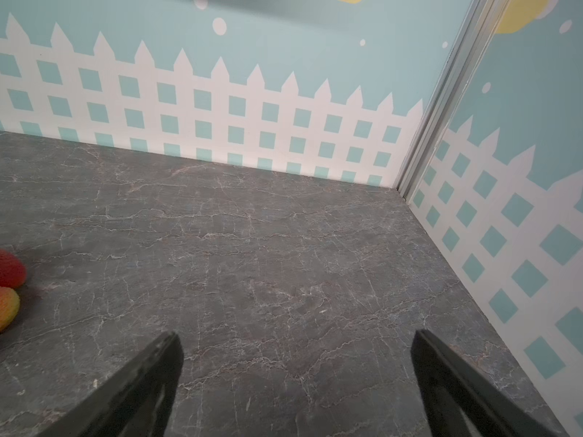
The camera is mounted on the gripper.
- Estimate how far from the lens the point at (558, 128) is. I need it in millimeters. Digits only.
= 263
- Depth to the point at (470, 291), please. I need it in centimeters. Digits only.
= 36.1
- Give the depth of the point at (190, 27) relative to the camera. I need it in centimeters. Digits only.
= 37.2
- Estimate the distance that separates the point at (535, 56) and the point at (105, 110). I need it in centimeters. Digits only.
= 65.0
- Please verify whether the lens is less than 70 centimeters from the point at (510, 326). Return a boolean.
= True
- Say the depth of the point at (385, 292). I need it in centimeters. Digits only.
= 28.3
